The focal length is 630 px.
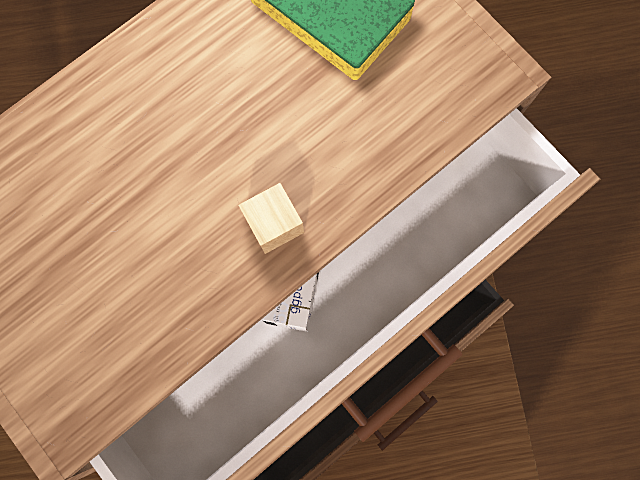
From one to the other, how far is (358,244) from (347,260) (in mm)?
17

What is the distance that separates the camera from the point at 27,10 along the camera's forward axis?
1.86m

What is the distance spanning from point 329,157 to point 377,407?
0.49m

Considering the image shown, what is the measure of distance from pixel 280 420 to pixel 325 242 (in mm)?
136

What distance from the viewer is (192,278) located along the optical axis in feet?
1.50

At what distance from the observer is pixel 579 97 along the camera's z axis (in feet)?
5.87

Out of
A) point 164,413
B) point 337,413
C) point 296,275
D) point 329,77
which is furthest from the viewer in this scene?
point 337,413

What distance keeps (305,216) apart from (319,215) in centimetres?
1.0

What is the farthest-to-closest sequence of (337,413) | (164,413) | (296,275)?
(337,413) > (164,413) > (296,275)

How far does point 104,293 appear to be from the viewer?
1.493ft

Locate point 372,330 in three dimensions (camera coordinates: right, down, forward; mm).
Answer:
(45, 78, 546)

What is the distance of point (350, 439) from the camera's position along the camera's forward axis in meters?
0.84

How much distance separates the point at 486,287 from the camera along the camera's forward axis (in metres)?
0.89

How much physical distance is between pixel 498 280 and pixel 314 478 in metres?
1.01

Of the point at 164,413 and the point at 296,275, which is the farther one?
the point at 164,413

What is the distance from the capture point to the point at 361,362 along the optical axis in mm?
474

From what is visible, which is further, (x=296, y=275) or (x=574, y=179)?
(x=574, y=179)

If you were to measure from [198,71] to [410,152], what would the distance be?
0.573ft

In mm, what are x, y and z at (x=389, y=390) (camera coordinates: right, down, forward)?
(98, 213, 893)

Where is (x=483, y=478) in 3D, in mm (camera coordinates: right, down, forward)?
(239, 349, 924)

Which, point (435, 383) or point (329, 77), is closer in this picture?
point (329, 77)

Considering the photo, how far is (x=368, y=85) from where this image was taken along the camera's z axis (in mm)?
484

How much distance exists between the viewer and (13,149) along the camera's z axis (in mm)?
477
